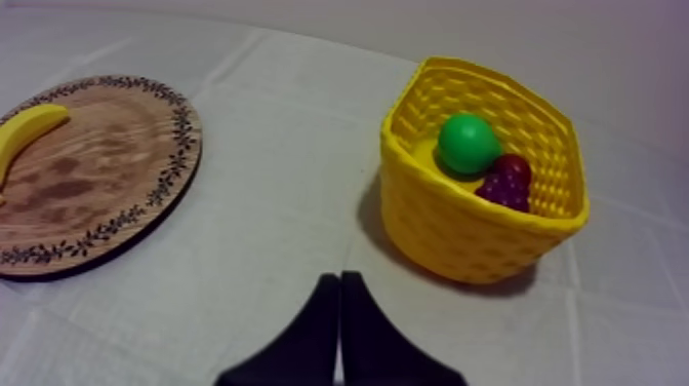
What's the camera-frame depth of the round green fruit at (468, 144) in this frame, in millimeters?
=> 406 mm
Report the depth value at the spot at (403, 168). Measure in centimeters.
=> 27.2 cm
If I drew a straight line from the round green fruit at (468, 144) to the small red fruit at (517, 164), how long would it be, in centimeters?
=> 6.0 cm
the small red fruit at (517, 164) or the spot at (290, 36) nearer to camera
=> The small red fruit at (517, 164)
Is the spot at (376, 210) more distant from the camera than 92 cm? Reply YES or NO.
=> NO
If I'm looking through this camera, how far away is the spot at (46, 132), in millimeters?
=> 359 mm
